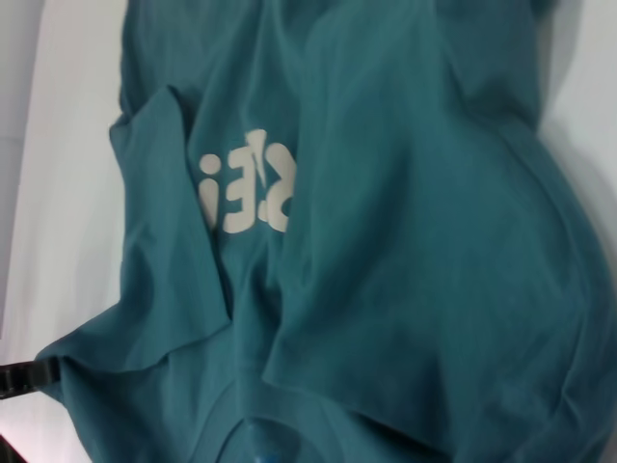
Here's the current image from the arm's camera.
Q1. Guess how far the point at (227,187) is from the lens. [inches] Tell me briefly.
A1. In this image, the depth of the point at (227,187) is roughly 15.0 in.

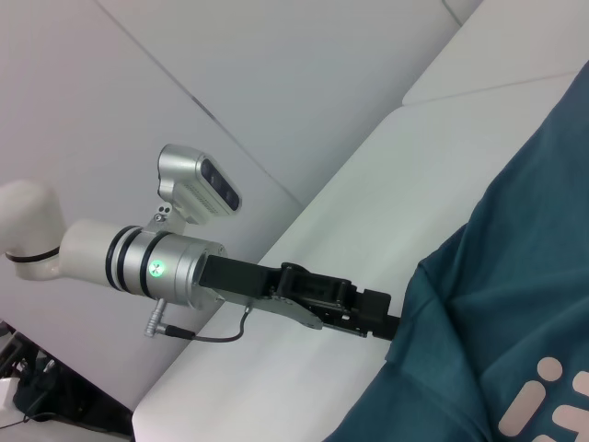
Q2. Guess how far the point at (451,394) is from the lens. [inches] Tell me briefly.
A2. In this image, the depth of the point at (451,394) is roughly 13.6 in.

